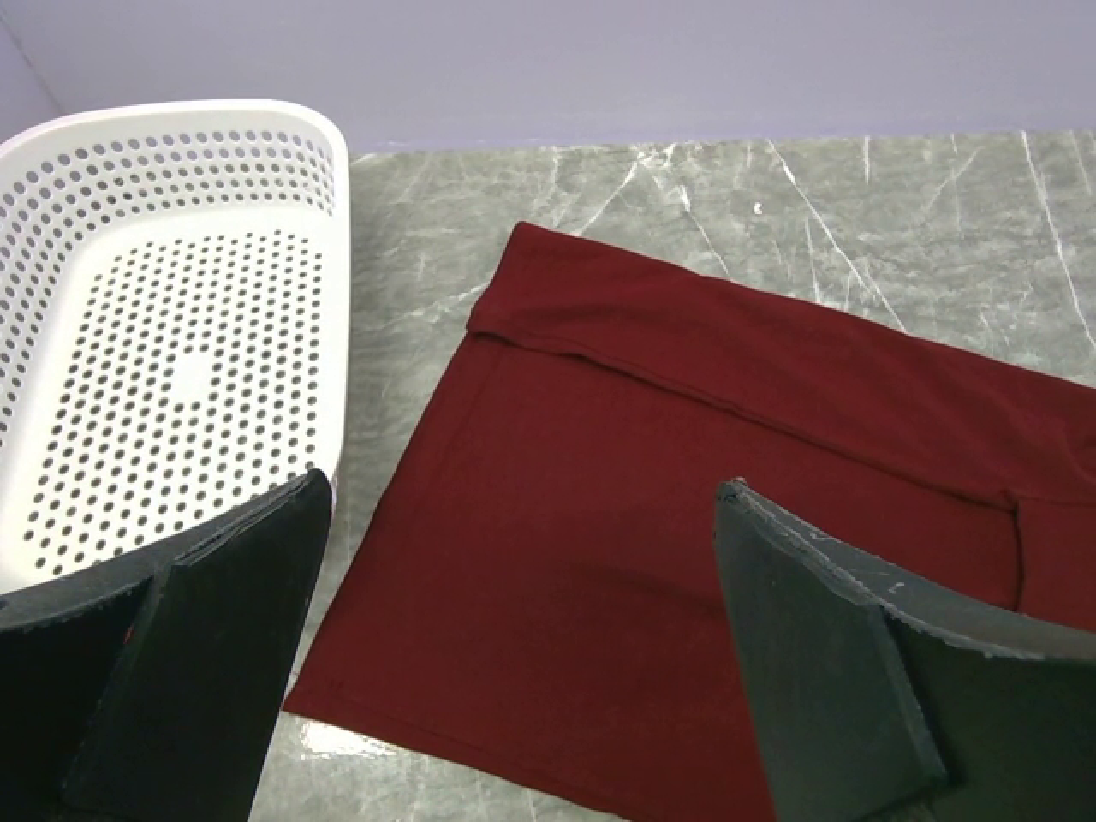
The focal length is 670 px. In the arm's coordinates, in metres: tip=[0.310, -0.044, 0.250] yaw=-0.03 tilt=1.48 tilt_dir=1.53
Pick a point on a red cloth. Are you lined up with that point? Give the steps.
Red cloth: pixel (526, 629)
Going straight down, the gripper lands at: (521, 705)
Error right in the picture ≈ 0.002 m
Error up in the picture ≈ 0.038 m
Picture right, in the arm's axes = (cos(yaw), sin(yaw)) = (cos(-0.03), sin(-0.03)) = (1.000, -0.030)
Picture up, in the arm's axes = (-sin(yaw), cos(yaw)) = (0.030, 1.000)
Move = error right * picture right + error up * picture up = 0.002 * (1.000, -0.030) + 0.038 * (0.030, 1.000) = (0.003, 0.038) m
Goal = tip + move = (0.310, -0.044) + (0.003, 0.038) = (0.313, -0.006) m
Distance to move = sqrt(0.003^2 + 0.038^2) = 0.038 m
Lined up (within 0.02 m)? 0.038 >= 0.02, so no
